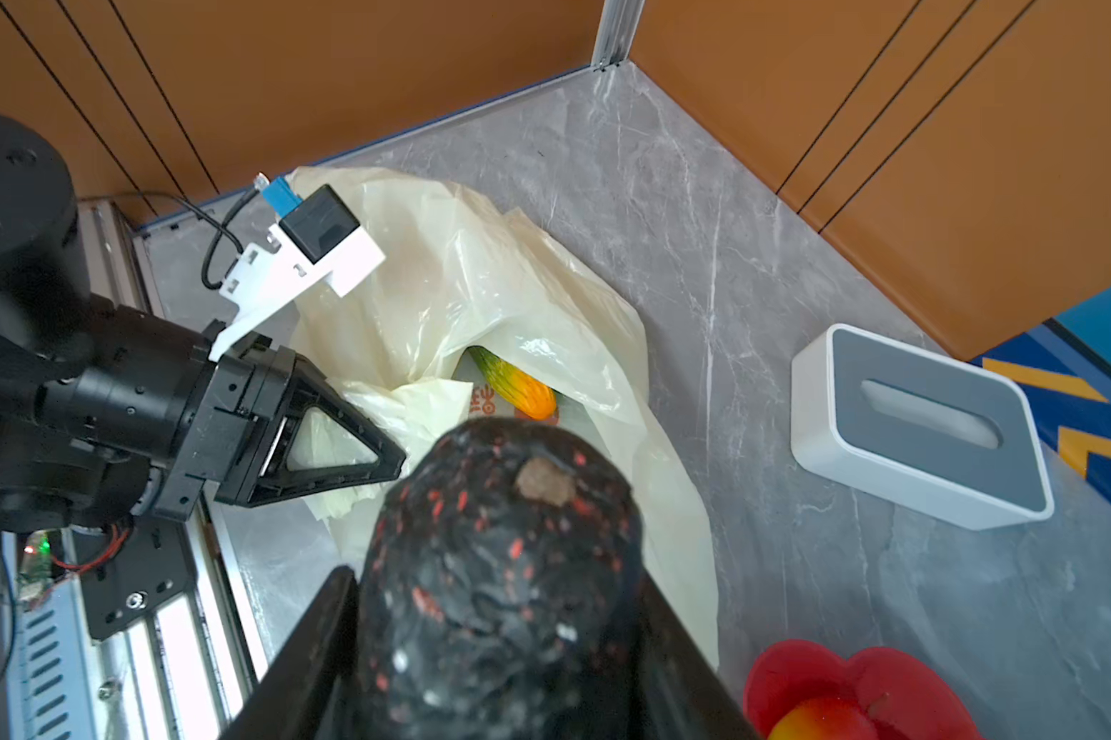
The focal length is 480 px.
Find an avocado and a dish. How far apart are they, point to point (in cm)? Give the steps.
Avocado: at (497, 566), depth ≈ 6.1 cm
Dish: at (794, 670), depth ≈ 33.9 cm
Gap across the image ≈ 29.3 cm
Depth gap = 33.9 - 6.1 = 27.8 cm
Straight-line distance = sqrt(gap across the image^2 + depth gap^2) = sqrt(29.3^2 + 27.8^2) = 40.4 cm
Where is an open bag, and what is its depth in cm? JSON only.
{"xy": [497, 284], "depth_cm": 29.5}
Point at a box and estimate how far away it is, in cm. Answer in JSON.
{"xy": [920, 425], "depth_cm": 41.7}
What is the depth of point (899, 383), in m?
0.435
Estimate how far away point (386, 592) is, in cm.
6.6
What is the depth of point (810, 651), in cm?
33.6
